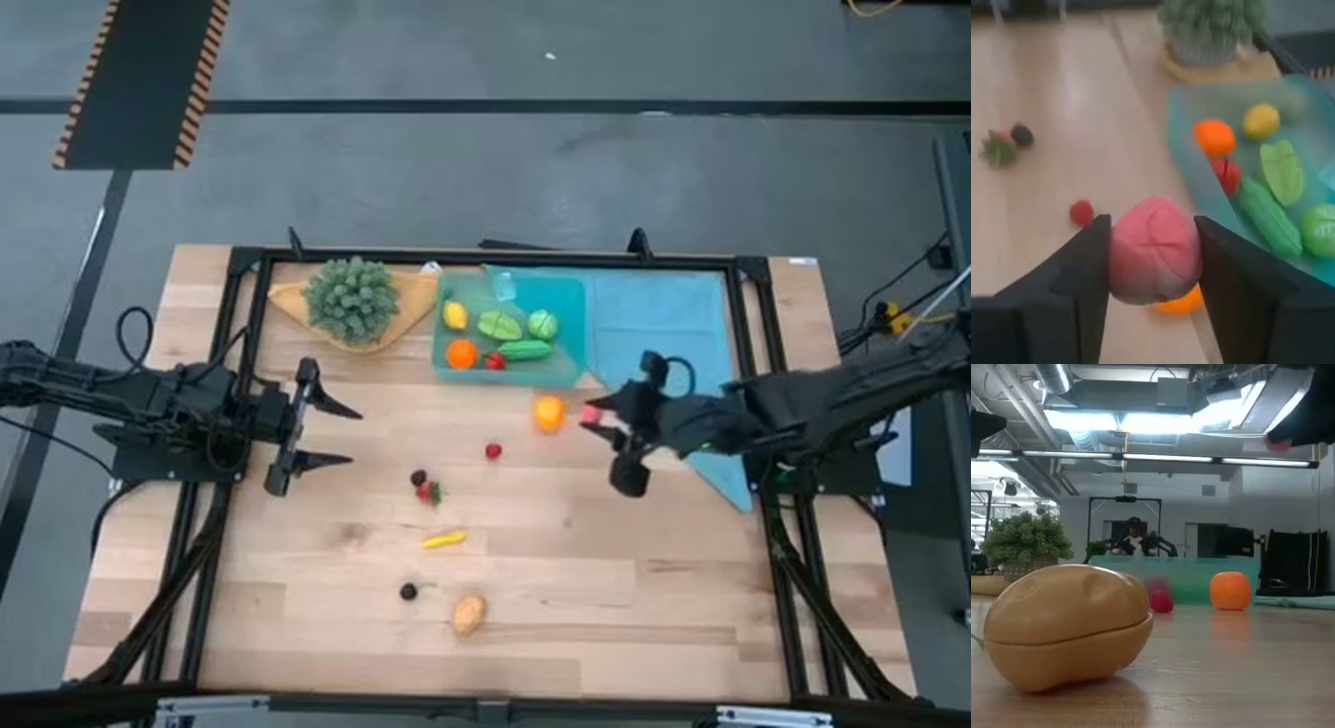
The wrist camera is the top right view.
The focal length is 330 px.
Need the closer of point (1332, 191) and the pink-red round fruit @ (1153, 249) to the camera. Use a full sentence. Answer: Of point (1332, 191) and the pink-red round fruit @ (1153, 249), the camera is closer to the pink-red round fruit @ (1153, 249).
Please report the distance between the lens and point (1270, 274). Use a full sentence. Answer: The distance from the camera to point (1270, 274) comes out to 7.0 centimetres.
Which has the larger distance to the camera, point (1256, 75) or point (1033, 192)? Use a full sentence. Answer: Of point (1256, 75) and point (1033, 192), the more distant from the viewpoint is point (1256, 75).
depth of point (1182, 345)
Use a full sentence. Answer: From where the picture was taken, point (1182, 345) is about 27.3 centimetres away.
